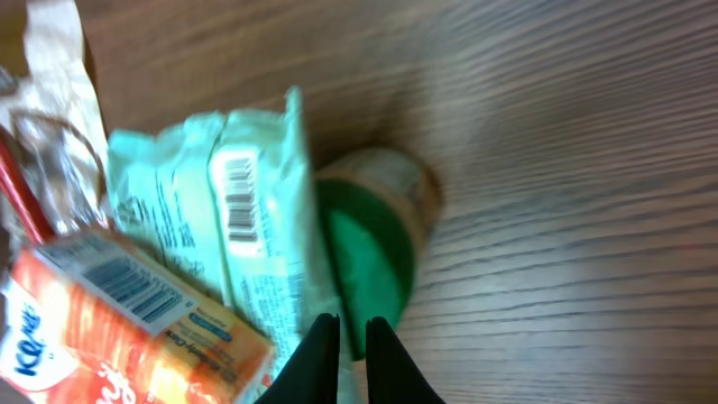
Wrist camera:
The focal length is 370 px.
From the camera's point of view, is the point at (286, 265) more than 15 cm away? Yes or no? No
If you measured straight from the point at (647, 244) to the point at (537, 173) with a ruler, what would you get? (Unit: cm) Close to 5.5 cm.
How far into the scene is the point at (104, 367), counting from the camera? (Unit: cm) Maybe 10.2 cm.
